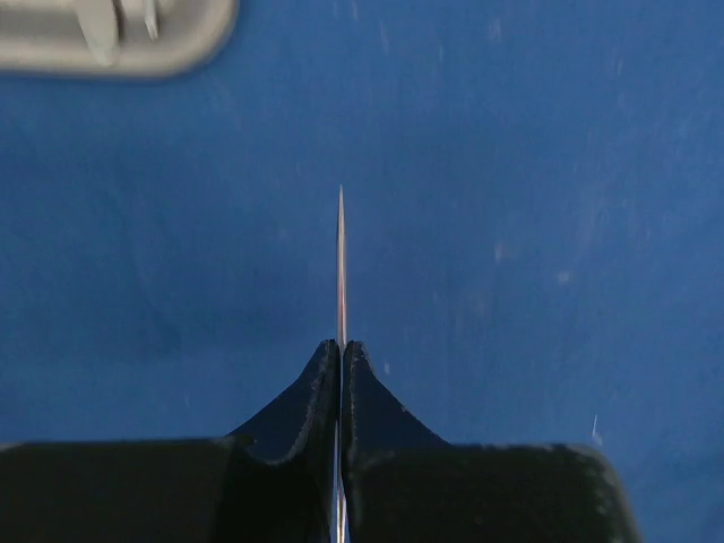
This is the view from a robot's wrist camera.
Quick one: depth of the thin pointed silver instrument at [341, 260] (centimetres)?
19.7 centimetres
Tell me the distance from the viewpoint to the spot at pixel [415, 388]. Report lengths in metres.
0.218 metres
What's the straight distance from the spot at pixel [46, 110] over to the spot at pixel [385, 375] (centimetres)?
17.4 centimetres
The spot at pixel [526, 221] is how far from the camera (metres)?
0.215 metres
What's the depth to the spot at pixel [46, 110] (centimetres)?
15.8 centimetres
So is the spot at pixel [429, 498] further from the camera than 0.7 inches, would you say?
yes
